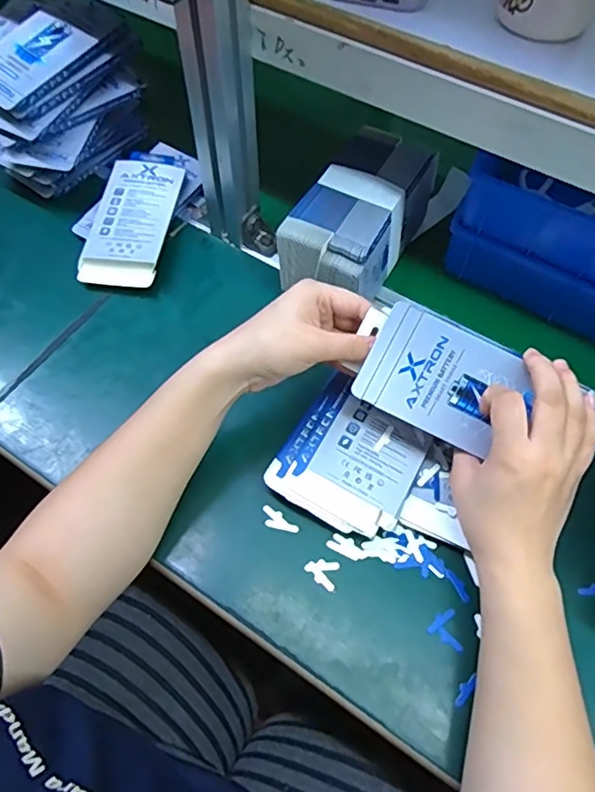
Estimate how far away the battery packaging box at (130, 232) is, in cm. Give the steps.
Opposite edges: (148, 161), (110, 287)
True size ≈ 13.8 cm
Size in pixels = √((148 − 110)² + (287 − 161)²) = 132 px
Focal length ≈ 550 px
Distance from the camera = focal length × true size ÷ size in pixels = 550 × 13.8 ÷ 132 = 57.5 cm
